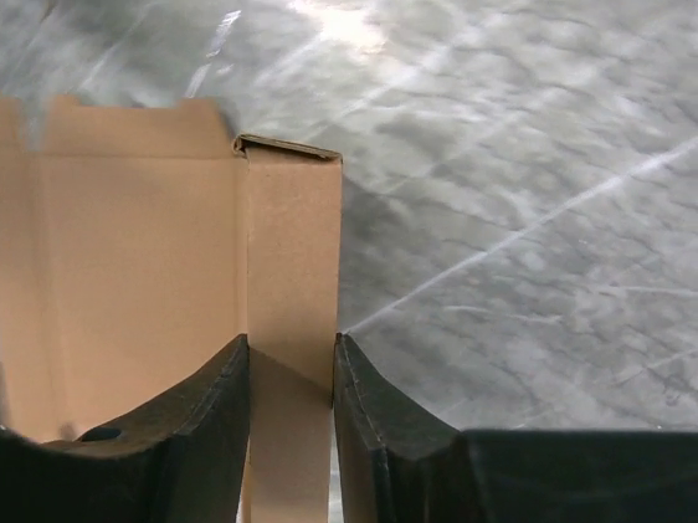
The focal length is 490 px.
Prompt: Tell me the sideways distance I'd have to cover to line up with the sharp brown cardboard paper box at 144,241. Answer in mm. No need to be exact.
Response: 66 to the left

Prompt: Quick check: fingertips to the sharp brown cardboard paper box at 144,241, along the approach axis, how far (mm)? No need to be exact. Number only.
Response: 67

